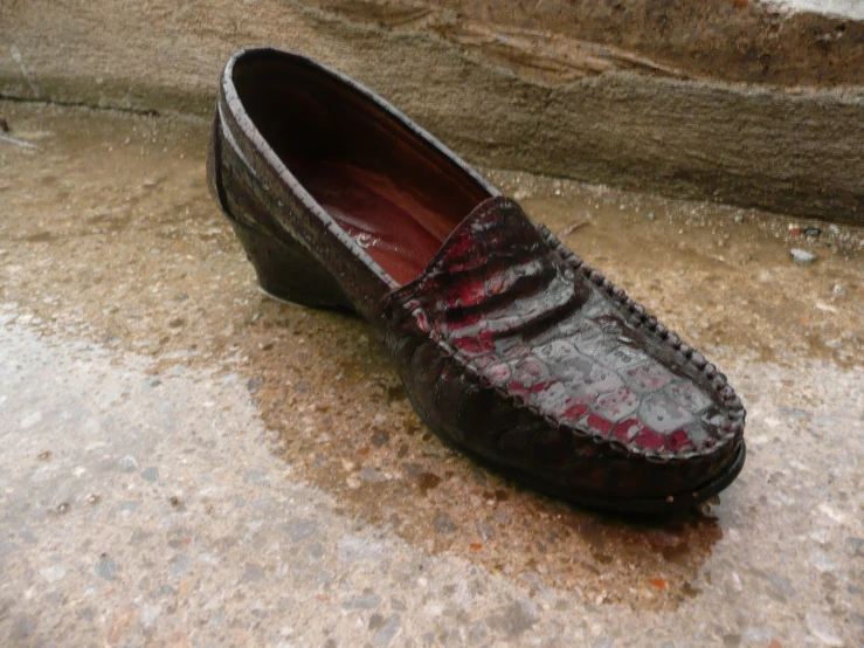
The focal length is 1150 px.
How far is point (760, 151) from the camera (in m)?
0.575
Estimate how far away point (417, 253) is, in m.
0.483
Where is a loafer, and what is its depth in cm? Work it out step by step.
Pixel: (464, 296)
Edge pixels: (221, 95), (712, 493)
Span in pixels = √((712 - 221)² + (493 - 95)²) = 632 px
True span ≈ 22.5 cm
Distance = focal length · true span / span in pixels = 1150 · 22.5 / 632 = 40.9 cm
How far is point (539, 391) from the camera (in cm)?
38.3
